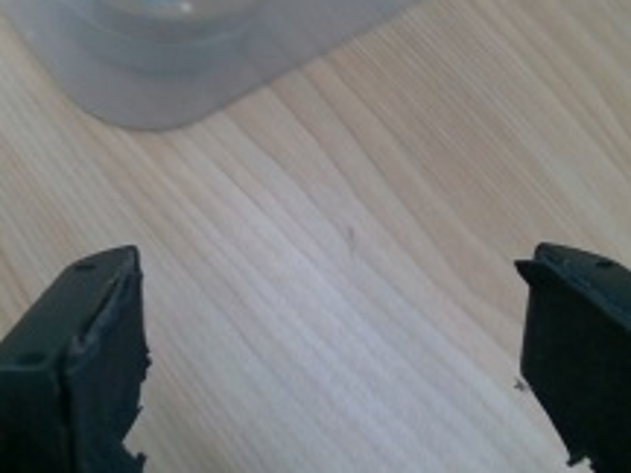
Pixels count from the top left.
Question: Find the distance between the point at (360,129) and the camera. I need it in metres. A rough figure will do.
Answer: That's 0.21 metres.

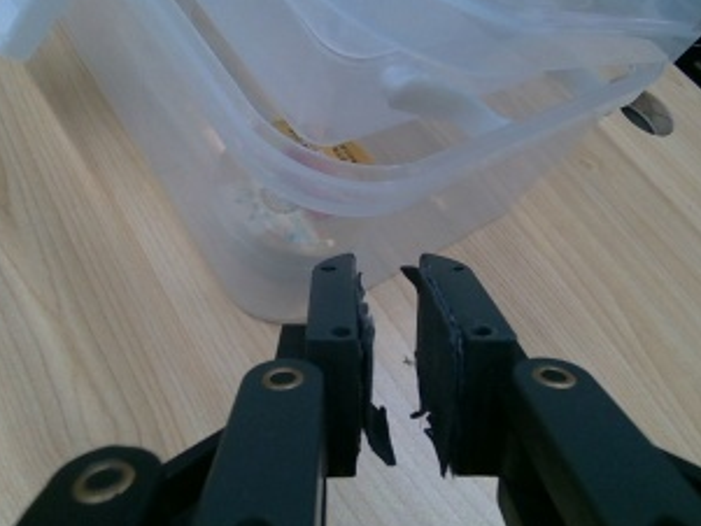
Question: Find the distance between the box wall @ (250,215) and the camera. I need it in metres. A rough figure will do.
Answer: That's 0.20 metres.

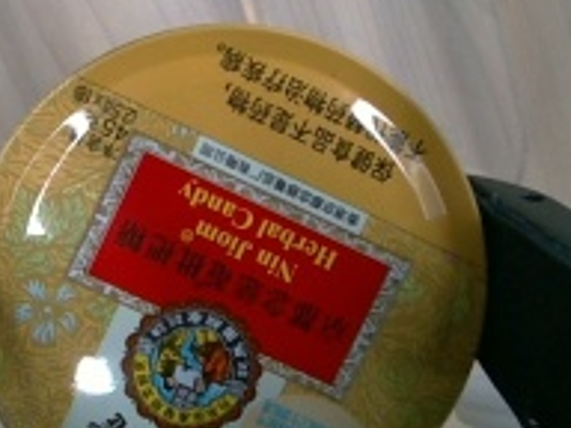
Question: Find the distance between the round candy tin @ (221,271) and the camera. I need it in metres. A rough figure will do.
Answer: That's 0.08 metres.

